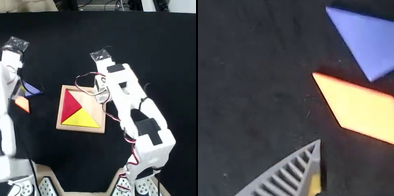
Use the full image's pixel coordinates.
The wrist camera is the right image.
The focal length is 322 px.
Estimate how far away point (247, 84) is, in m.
0.201
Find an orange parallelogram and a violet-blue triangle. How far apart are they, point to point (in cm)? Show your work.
Orange parallelogram: at (366, 111), depth ≈ 18.5 cm
Violet-blue triangle: at (384, 40), depth ≈ 17.6 cm
Offset across the image ≈ 4.0 cm
Depth offset = 18.5 - 17.6 = 0.9 cm
Distance = √(offset across the image² + depth offset²) = √(4.0² + 0.9²) = 4.1 cm
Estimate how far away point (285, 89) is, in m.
0.197
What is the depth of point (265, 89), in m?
0.199
